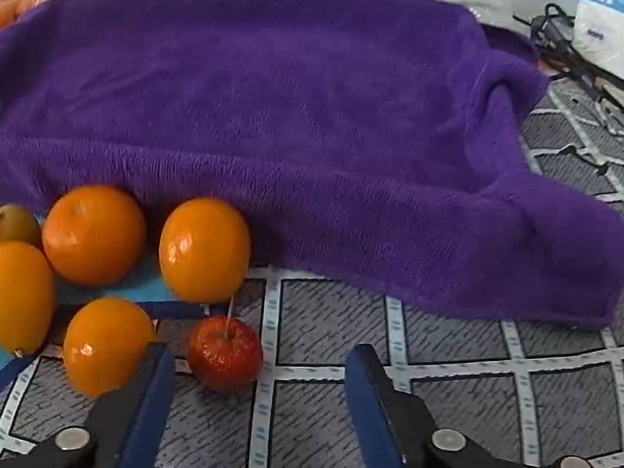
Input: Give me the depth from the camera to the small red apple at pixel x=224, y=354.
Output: 127 mm
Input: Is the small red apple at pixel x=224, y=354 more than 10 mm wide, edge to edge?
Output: Yep
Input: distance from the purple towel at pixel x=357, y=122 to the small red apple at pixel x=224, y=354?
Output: 137 mm
